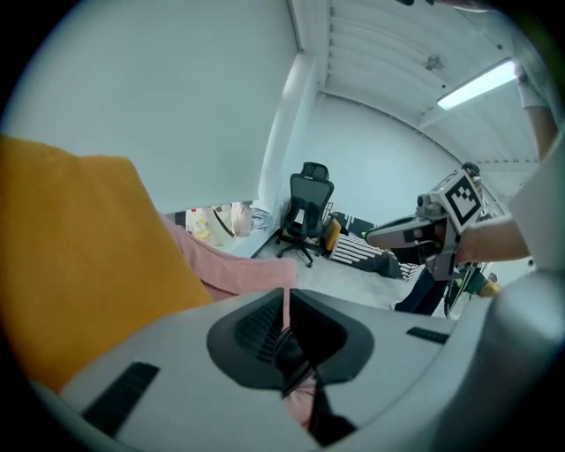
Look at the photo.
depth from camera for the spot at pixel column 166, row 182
0.47 m
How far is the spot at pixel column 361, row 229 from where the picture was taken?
2.34 m
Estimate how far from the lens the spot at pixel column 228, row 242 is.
0.93 m
